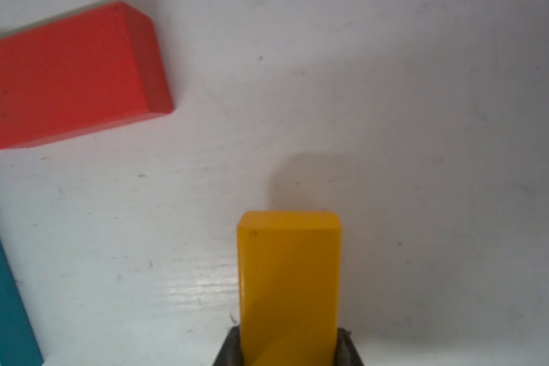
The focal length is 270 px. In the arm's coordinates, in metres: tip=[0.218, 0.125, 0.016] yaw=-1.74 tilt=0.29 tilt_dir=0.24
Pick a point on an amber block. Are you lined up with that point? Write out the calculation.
Amber block: pixel (289, 284)
Going straight down, the gripper lands at: (298, 346)
Offset right in the picture ≈ -0.002 m
Offset up in the picture ≈ 0.029 m
Picture right, in the arm's axes = (cos(yaw), sin(yaw)) = (cos(-1.74), sin(-1.74)) = (-0.168, -0.986)
Picture up, in the arm's axes = (-sin(yaw), cos(yaw)) = (0.986, -0.168)
Move = offset right × picture right + offset up × picture up = -0.002 × (-0.168, -0.986) + 0.029 × (0.986, -0.168) = (0.029, -0.003) m
Target = tip + move = (0.218, 0.125) + (0.029, -0.003) = (0.247, 0.122) m
Distance to move = √(0.029² + (-0.003)²) = 0.029 m
Lined up (within 0.02 m)? 0.029 ≥ 0.02, so no
